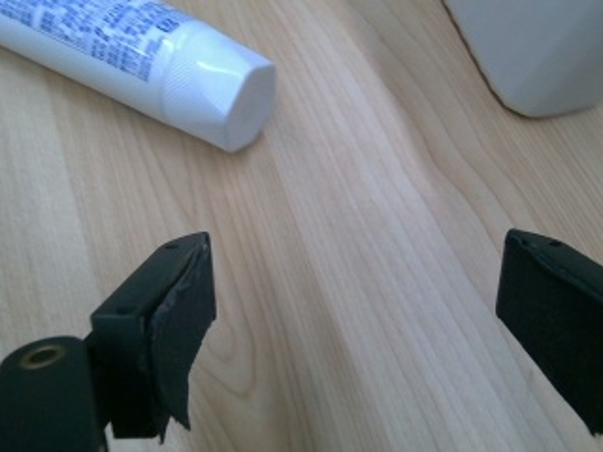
Under 2.2 inches from the camera, the surface at <191, 102>? True or false?
false
Judging from the image, how far is the surface at <191, 102> from the surface at <330, 428> in inches? No need to be exact.
about 5 inches
If I'm looking through this camera, how far away is the surface at <264, 83> in inches? No need to be exact.
about 6 inches
The surface at <40, 100> from the surface at <81, 287>, distance in inches? No need to be exact.
about 3 inches
